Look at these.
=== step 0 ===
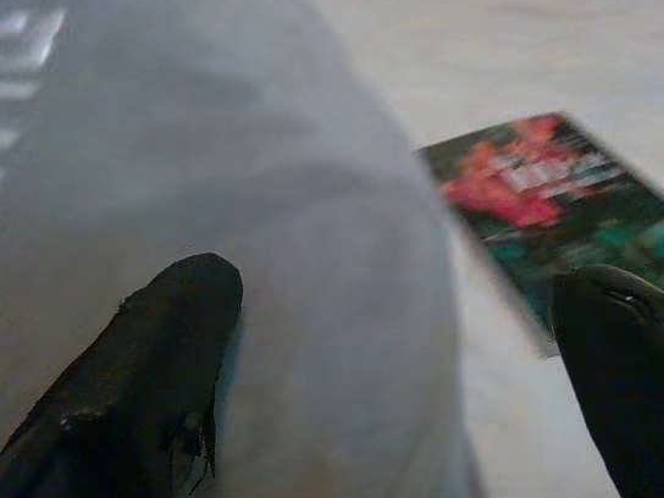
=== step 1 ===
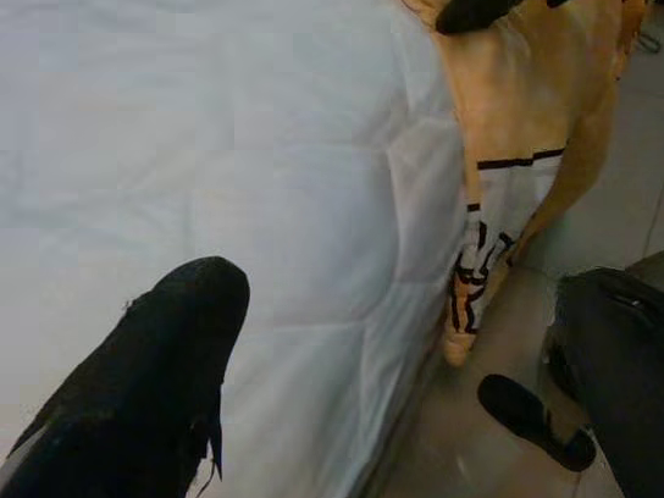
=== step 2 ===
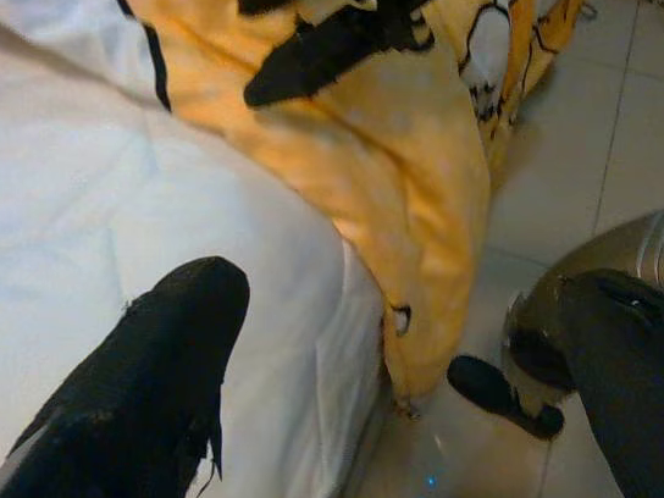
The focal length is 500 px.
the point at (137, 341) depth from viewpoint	7.1 centimeters
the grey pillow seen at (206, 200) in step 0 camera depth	13.4 centimeters
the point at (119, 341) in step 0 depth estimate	6.9 centimeters
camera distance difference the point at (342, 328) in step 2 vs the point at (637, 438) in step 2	22.1 centimeters
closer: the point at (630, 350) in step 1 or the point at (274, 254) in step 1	the point at (630, 350) in step 1
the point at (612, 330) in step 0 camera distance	8.0 centimeters
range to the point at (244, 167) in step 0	14.2 centimeters
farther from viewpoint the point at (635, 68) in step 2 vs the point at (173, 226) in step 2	the point at (635, 68) in step 2
